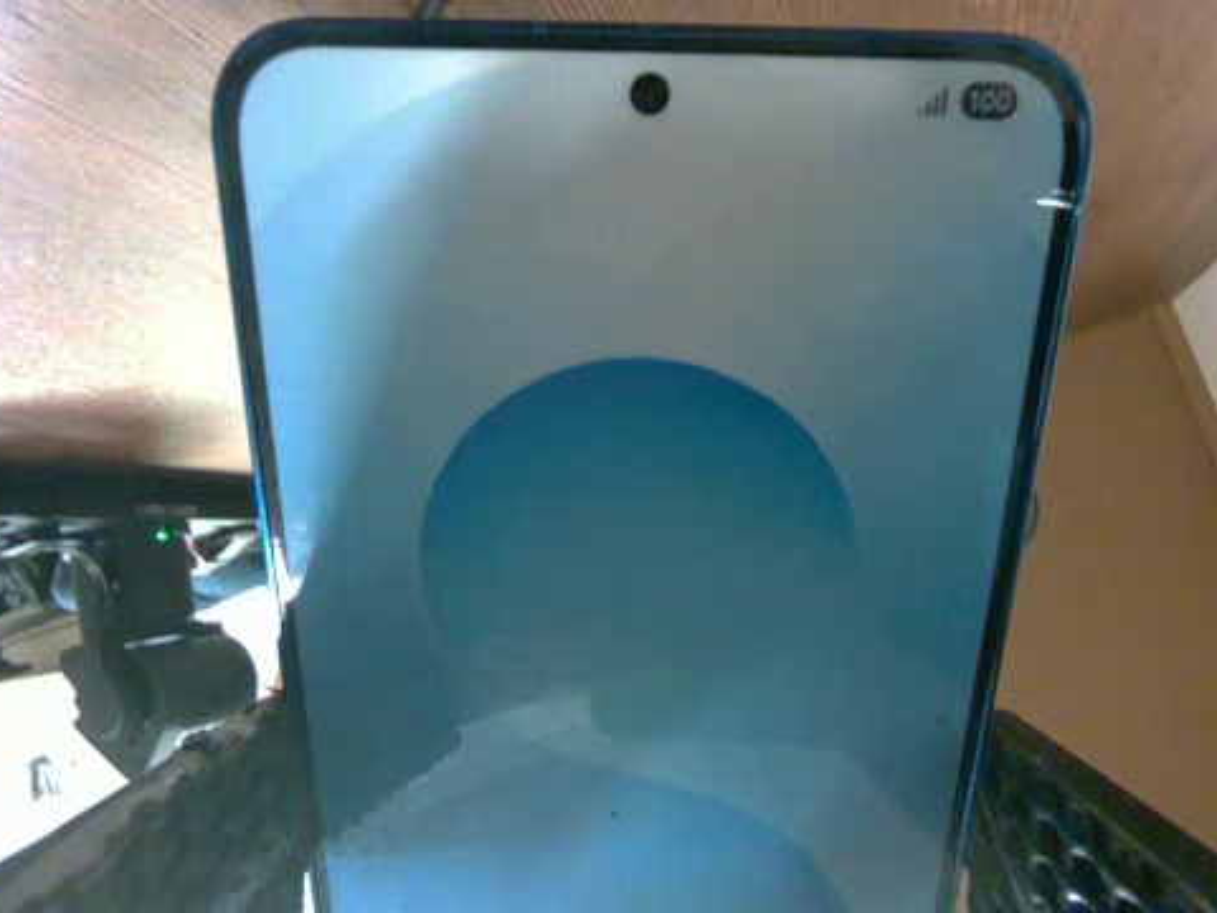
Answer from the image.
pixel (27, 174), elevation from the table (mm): 0
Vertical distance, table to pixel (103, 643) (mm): 93
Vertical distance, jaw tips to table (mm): 171
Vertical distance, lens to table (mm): 156
